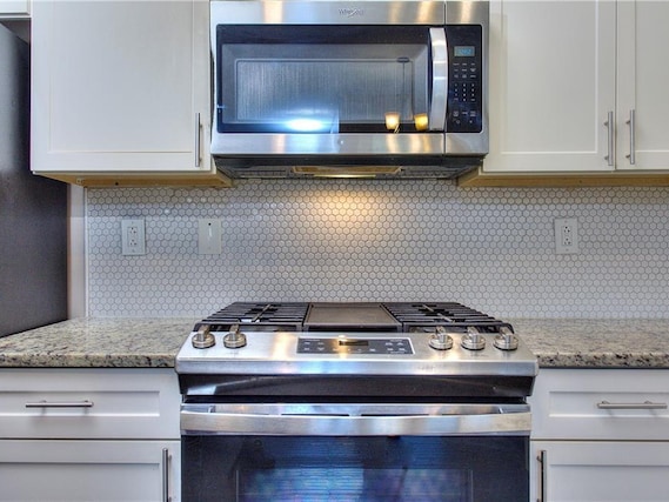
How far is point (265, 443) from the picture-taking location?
1.00m

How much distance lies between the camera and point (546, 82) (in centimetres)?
128

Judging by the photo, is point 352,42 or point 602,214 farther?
point 602,214

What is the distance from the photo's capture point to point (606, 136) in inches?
49.9

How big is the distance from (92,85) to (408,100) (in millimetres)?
897

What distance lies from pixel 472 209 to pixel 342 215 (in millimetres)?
456

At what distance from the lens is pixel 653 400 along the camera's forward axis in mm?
1031

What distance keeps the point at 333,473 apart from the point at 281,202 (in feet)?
2.98

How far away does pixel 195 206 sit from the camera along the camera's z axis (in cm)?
160

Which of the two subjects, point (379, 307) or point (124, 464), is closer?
point (124, 464)

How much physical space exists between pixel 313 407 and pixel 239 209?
83cm

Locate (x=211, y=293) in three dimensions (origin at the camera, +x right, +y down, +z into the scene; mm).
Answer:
(-434, 149, 1606)

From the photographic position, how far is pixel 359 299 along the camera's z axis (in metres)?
1.60

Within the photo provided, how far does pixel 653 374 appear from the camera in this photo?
3.39ft

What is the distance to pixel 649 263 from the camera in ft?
5.08

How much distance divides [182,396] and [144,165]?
67cm

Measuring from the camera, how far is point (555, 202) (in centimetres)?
157

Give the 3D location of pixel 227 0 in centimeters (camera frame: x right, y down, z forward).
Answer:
(-30, -70, 126)

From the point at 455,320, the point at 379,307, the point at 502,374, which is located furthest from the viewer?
the point at 379,307

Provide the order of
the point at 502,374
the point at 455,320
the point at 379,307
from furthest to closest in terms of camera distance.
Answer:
1. the point at 379,307
2. the point at 455,320
3. the point at 502,374

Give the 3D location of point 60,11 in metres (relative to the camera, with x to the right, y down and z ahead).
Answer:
(-0.78, -0.68, 1.30)

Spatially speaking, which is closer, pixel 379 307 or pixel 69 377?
pixel 69 377

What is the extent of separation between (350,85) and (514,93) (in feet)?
1.55
